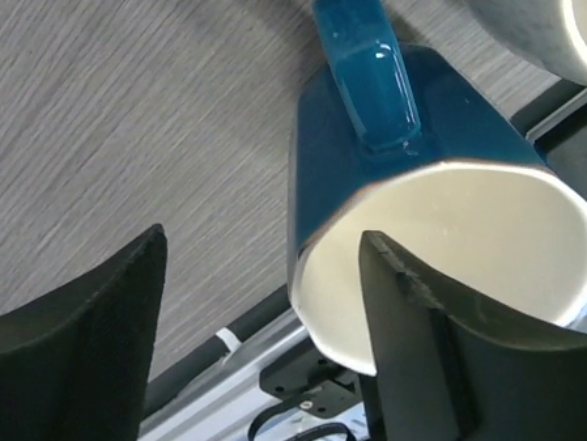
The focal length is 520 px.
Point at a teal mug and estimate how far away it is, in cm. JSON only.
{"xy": [403, 152], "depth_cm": 12.0}
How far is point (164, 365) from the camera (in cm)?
34.0
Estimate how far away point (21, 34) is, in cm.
20.7
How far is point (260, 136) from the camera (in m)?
0.239
